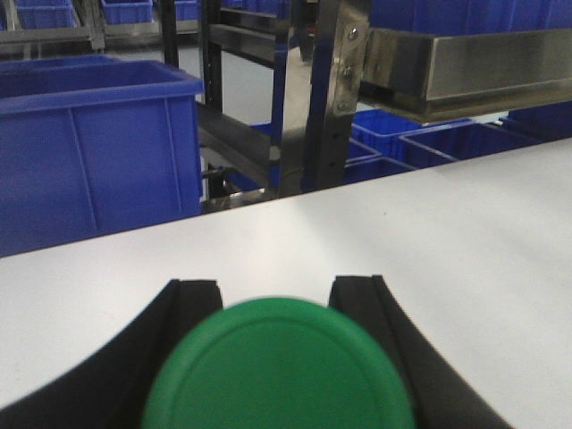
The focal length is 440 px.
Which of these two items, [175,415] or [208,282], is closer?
[175,415]

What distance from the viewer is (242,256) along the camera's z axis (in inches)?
17.10

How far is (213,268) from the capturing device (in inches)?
16.45

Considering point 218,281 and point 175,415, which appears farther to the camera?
point 218,281

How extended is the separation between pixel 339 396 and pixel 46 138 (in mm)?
463

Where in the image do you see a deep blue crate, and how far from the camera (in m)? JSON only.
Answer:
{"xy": [88, 152], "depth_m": 0.479}

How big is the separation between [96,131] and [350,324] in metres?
0.45

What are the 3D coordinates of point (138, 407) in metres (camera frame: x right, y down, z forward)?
(-0.023, 0.035, 0.074)

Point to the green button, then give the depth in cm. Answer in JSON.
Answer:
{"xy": [278, 367], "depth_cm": 7.8}

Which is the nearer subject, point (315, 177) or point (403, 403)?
point (403, 403)

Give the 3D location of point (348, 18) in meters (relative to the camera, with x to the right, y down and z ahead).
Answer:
(0.091, -0.229, 0.568)

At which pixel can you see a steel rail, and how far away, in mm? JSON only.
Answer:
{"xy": [483, 72], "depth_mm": 543}

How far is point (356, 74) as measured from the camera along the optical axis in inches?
24.21

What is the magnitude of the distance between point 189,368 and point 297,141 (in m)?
0.54

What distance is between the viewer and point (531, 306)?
40.2cm

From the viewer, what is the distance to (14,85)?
71.0 cm

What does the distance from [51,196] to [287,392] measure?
18.68 inches

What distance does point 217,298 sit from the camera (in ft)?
0.36

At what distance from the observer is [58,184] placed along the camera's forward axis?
1.568ft

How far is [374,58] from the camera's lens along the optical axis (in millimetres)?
588
